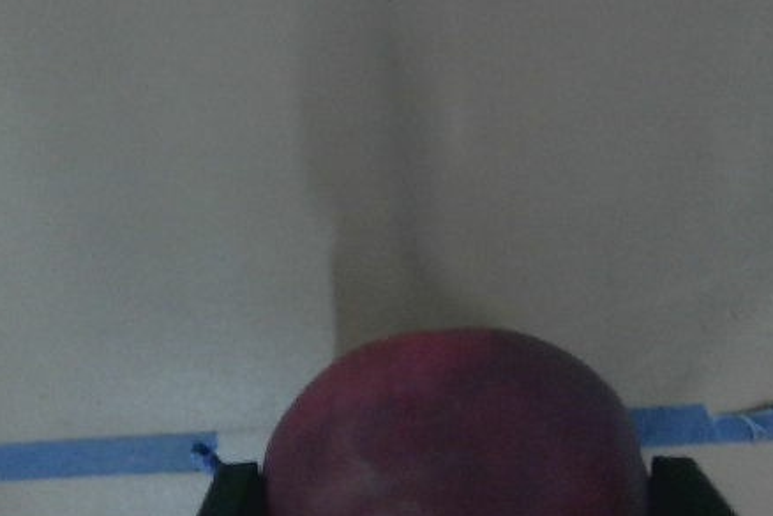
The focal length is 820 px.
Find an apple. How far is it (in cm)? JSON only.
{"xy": [456, 476], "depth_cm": 13.1}
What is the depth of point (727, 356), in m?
0.18
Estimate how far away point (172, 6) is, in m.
0.17
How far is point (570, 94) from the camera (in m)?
0.17
